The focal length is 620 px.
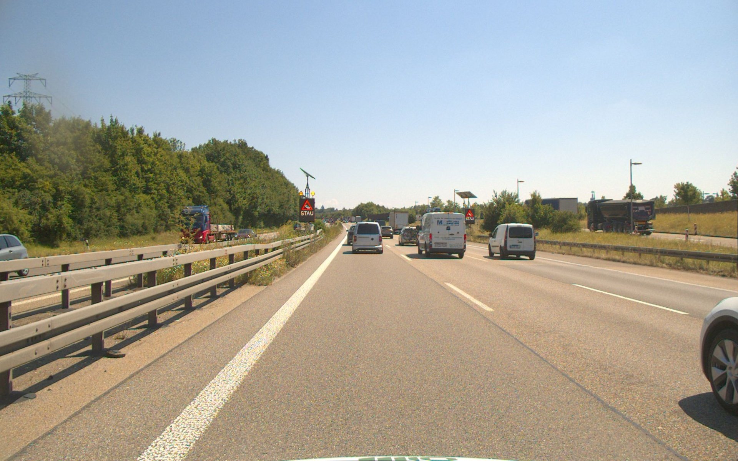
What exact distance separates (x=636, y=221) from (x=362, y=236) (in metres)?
35.8

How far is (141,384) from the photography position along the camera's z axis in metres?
5.96

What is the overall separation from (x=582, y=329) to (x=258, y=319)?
516 centimetres

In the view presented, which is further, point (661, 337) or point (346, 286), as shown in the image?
point (346, 286)

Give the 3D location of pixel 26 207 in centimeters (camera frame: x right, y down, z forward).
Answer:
(-2887, -153, 5137)

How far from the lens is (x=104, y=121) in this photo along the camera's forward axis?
7047 centimetres

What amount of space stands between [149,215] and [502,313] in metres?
74.3

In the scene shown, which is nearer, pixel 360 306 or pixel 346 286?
pixel 360 306

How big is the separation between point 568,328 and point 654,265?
61.8 feet

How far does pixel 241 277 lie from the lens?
16119 mm

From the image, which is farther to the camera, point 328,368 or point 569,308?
point 569,308

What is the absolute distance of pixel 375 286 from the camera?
16.0 metres

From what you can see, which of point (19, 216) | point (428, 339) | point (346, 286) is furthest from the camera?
point (19, 216)

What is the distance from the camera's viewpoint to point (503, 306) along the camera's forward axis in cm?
1222

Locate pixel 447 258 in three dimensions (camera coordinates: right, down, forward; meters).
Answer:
(3.51, 1.47, 30.02)

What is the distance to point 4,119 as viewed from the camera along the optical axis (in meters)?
58.8

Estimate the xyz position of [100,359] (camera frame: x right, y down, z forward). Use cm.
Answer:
(-315, 145, 711)

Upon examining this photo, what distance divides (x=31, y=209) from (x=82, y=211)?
8.14m

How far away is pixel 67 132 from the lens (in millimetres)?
71260

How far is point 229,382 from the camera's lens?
6.18 metres

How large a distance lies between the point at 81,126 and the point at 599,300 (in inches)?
2787

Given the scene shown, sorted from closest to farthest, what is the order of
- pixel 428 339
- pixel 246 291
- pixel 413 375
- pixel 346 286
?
1. pixel 413 375
2. pixel 428 339
3. pixel 246 291
4. pixel 346 286

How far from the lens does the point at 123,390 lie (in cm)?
587
